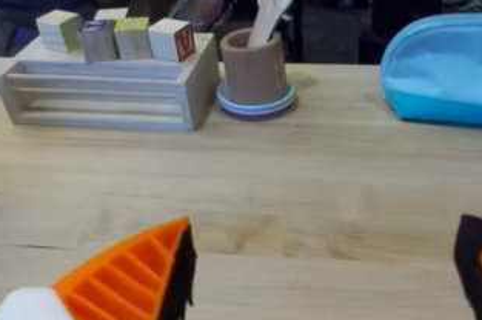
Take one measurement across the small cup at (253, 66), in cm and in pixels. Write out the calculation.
Actual span: about 5.5 cm
Opposite edges: (225, 70), (283, 62)
Span in the image = sqrt((283 - 225)^2 + (70 - 62)^2) = 59 px
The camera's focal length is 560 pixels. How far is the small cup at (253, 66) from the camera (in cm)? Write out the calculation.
Distance from the camera = focal length * actual span / span in the image = 560 * 5.5 / 59 = 52.2 cm
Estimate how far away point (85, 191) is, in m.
0.466
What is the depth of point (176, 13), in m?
2.744
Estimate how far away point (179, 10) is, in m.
2.760
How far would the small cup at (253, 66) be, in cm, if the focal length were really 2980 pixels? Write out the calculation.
Distance from the camera = focal length * actual span / span in the image = 2980 * 5.5 / 59 = 277.8 cm
